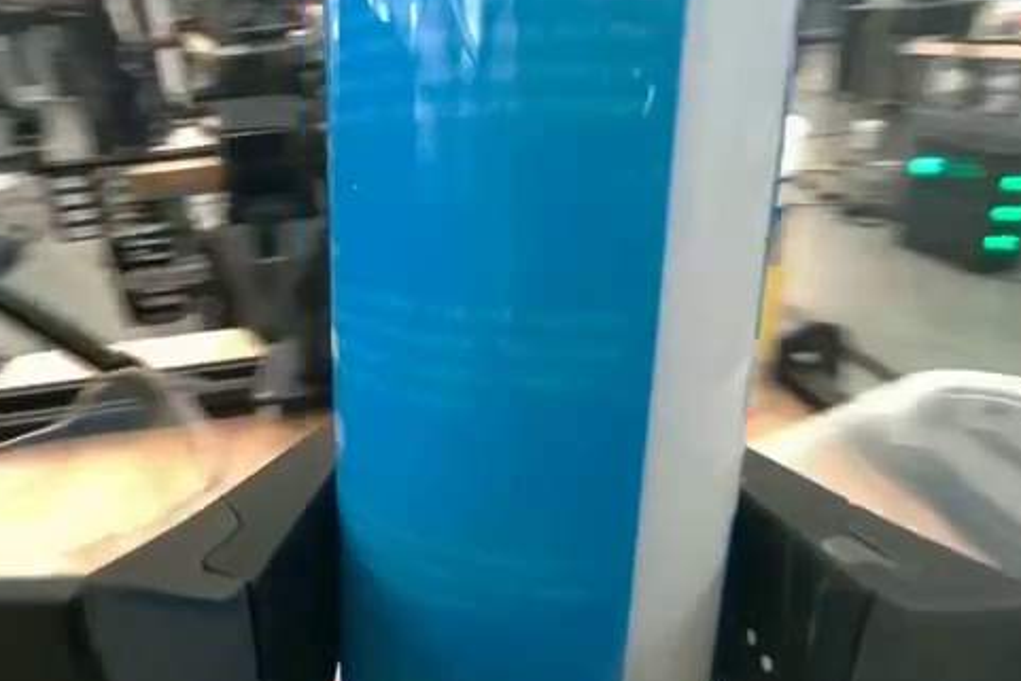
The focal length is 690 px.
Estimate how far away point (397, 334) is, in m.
0.07
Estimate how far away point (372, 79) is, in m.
0.07
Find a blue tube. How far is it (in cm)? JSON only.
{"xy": [506, 62], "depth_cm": 6.1}
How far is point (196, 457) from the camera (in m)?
0.54
